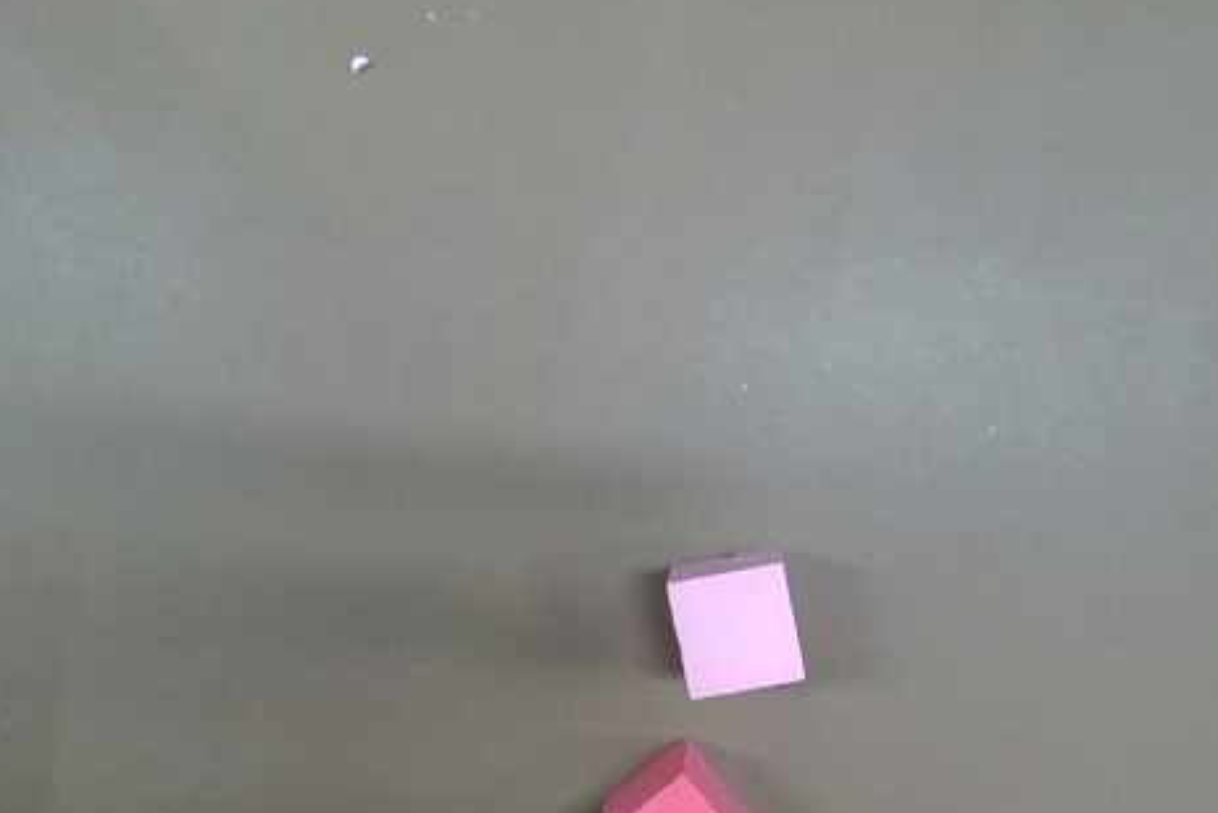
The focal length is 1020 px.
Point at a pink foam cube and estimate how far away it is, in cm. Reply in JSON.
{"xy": [732, 606], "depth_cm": 50.9}
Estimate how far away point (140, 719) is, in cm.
58.3
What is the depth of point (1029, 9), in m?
0.531
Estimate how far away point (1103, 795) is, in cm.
57.1
